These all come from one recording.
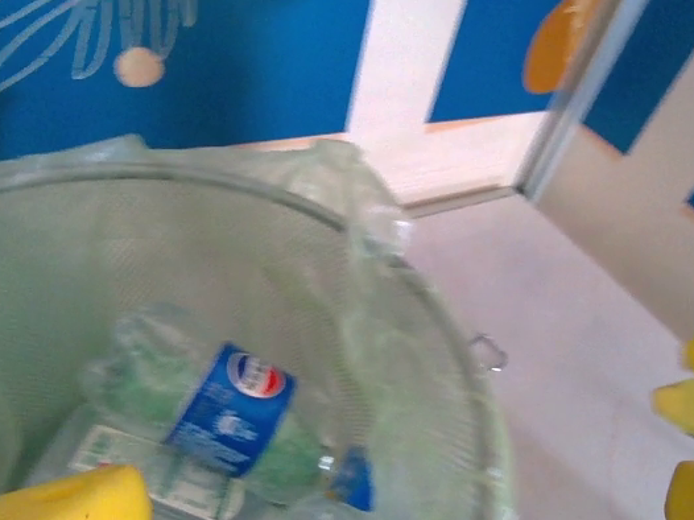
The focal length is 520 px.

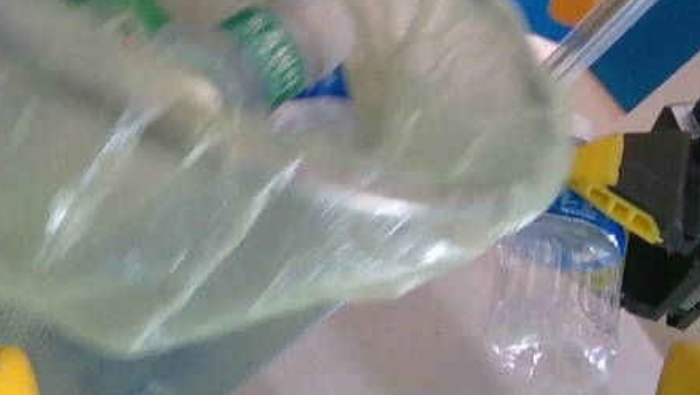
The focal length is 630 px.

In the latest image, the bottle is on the right.
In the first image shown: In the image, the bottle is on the left.
